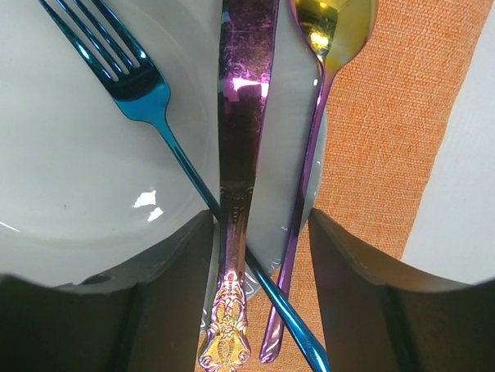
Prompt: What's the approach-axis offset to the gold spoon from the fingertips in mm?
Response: 43 millimeters

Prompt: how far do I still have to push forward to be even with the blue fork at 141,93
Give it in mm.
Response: 33 millimeters

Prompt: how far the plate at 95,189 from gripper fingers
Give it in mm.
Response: 79 millimeters

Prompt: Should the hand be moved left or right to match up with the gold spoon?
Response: Right

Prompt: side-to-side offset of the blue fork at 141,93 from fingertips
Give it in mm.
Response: Left 50 millimeters

